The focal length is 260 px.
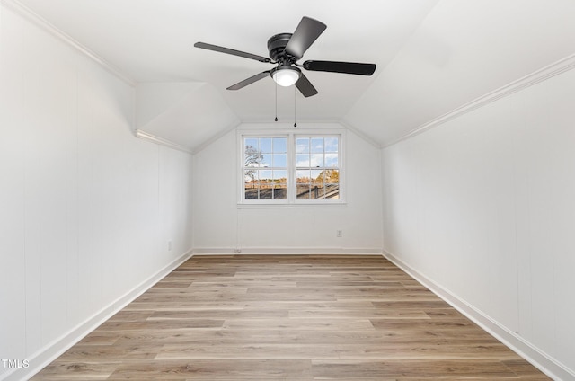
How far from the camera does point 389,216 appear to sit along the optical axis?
4.31 meters

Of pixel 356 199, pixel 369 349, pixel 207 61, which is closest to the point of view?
pixel 369 349

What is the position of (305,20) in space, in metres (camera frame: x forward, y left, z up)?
(1.36, -0.09, 0.89)

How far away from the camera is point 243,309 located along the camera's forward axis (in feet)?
8.36

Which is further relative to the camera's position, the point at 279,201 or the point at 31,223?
the point at 279,201

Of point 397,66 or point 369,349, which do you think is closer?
point 369,349

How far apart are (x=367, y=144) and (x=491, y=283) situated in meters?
2.95

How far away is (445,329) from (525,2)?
7.56 ft

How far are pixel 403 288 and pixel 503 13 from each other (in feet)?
8.75

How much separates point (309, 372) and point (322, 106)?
3.23 meters

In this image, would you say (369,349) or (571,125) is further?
(369,349)

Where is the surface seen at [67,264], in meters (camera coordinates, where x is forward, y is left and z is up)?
(1.96, 1.65, -0.56)

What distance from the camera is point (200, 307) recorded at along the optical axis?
2590 millimetres

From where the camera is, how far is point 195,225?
4590 mm

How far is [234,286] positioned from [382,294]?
172 cm

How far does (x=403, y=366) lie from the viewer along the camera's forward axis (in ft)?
5.76

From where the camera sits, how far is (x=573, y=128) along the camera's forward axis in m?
1.51

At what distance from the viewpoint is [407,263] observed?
144 inches

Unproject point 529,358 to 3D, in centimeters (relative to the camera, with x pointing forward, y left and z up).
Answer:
(179, -166, -115)

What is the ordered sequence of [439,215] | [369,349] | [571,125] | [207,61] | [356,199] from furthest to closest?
1. [356,199]
2. [439,215]
3. [207,61]
4. [369,349]
5. [571,125]

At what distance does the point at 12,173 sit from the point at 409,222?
3.99m

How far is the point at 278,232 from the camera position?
4.62m

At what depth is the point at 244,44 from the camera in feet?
7.06
